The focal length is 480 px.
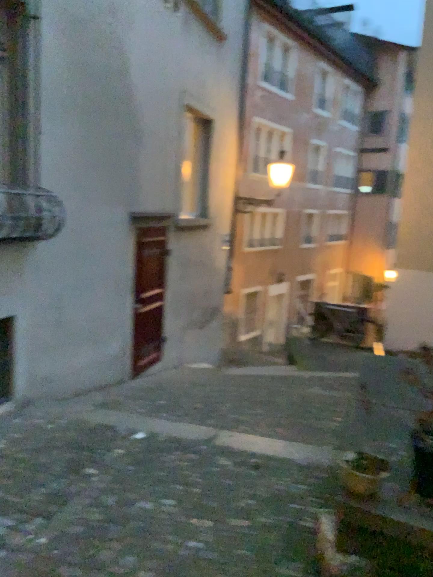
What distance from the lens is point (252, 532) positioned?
7.84 ft

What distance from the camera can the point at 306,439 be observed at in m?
4.10

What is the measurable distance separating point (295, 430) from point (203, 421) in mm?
846

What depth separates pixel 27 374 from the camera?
169 inches

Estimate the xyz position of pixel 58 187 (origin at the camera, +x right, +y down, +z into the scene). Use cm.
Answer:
(-137, -83, 421)

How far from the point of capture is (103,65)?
4.42 m

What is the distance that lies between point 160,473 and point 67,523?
2.59ft

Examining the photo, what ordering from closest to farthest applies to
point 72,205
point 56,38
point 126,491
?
point 126,491 → point 56,38 → point 72,205

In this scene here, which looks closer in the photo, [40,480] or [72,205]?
[40,480]

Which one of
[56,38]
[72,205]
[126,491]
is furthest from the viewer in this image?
[72,205]

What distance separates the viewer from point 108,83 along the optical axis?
4520 millimetres

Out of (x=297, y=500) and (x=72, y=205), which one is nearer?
(x=297, y=500)

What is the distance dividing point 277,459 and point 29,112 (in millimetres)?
3317

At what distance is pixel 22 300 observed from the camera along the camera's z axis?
4.19 m

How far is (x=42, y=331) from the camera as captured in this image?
14.3ft

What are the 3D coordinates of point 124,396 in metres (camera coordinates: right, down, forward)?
(-0.91, 1.14, 4.82)

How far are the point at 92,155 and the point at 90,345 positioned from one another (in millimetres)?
1838

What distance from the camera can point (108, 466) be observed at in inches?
121

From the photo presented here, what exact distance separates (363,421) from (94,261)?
3156 millimetres

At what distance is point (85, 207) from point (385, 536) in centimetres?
366

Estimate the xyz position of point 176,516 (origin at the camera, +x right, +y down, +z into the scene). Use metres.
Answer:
(-0.20, 1.21, 2.49)

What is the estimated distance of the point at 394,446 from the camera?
2.06 metres
